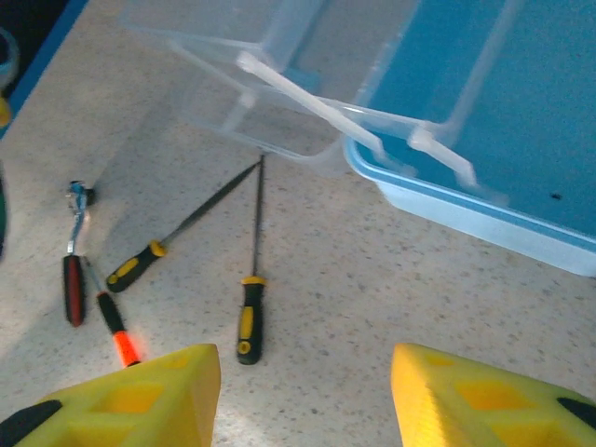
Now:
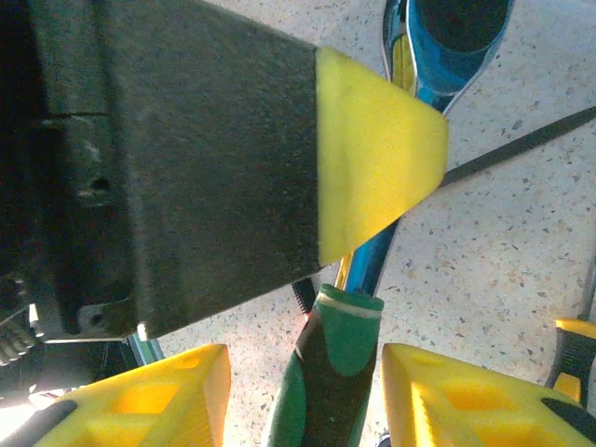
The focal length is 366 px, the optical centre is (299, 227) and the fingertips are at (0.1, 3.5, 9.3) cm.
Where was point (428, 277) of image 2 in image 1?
[187, 283]
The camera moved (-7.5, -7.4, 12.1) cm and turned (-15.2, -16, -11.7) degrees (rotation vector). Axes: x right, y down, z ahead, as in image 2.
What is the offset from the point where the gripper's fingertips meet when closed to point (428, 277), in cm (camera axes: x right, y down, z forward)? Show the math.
Match in image 1: (187, 283)
Lens distortion: small
With the camera's turn undone = (187, 283) rotated by (15.2, 16, 11.7) degrees = (294, 172)
Parallax in x = 294 - 428 = -134 px
Pixels from centre = 294 - 299 = -5 px
Depth = (focal length × move right - pixels from centre × move ahead) / parallax = (366 × (-7.5) - (-5) × 12.1) / (-134) = (-2745 - (-60.5)) / (-134) = -2684.5 / (-134) = 20.0 cm
Right of the camera = (x - centre x) × depth / focal length = (428 - 299) × 20.0 / 366 = 7.0 cm
Down from the camera = (y - centre y) × depth / focal length = (277 - 227) × 20.0 / 366 = 2.7 cm
From the fingertips = (right, down, depth) - fingertips = (7.0, 2.7, 20.0) - (0.1, 3.5, 9.3) = (6.9, -0.8, 10.7) cm
Between the fingers? no
